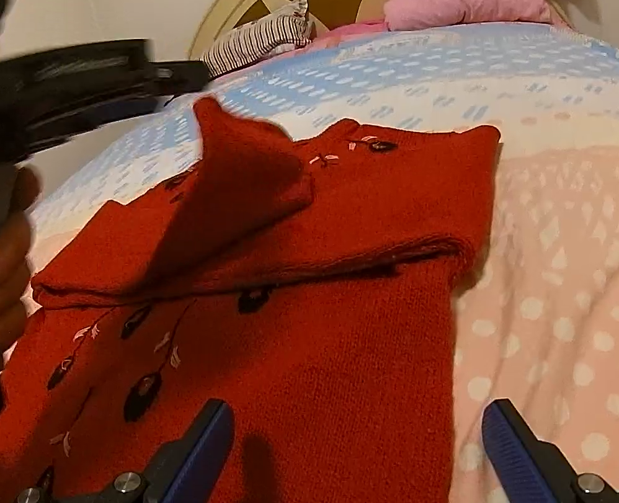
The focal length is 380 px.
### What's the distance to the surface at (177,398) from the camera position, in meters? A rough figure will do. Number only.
0.16

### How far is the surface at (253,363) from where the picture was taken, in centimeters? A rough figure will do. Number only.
16

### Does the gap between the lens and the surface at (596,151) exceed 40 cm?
no

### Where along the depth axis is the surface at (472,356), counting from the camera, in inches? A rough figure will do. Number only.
5

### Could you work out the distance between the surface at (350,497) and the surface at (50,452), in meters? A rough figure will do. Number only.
0.17

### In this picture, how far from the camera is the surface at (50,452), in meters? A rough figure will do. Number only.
0.16

